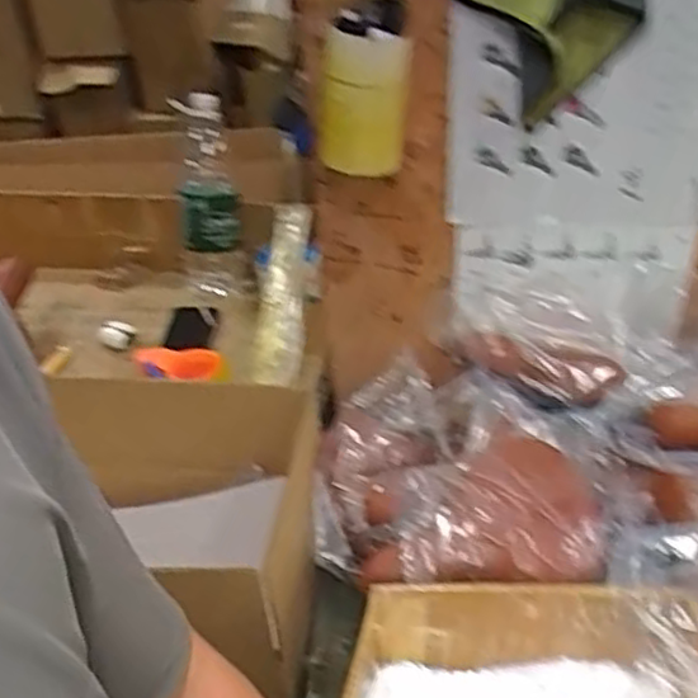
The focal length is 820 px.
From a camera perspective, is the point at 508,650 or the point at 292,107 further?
the point at 292,107

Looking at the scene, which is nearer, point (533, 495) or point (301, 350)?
point (533, 495)

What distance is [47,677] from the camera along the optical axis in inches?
9.53

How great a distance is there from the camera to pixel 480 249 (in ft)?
3.257

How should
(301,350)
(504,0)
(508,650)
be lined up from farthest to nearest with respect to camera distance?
1. (301,350)
2. (504,0)
3. (508,650)

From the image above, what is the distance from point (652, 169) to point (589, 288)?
0.509 ft

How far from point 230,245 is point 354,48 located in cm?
60.4

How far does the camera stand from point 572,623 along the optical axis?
28.66 inches

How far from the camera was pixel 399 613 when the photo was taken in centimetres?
72.4

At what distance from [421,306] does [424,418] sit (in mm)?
141

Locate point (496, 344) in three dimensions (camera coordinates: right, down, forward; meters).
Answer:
(0.173, -0.004, 0.948)

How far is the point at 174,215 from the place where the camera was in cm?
141.8

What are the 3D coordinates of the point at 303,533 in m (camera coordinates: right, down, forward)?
(-0.056, 0.232, 1.008)

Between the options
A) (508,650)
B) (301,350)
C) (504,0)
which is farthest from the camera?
(301,350)

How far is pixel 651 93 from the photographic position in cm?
87.3

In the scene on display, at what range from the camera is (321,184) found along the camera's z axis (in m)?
0.967

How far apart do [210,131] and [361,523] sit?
72.8cm

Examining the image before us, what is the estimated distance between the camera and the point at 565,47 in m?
0.858

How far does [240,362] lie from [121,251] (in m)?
0.392

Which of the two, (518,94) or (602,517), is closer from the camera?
(602,517)

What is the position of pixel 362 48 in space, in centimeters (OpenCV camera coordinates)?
(1.4, -28.6, 81.4)

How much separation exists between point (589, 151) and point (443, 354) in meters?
0.302

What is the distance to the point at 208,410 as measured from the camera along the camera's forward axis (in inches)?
40.45
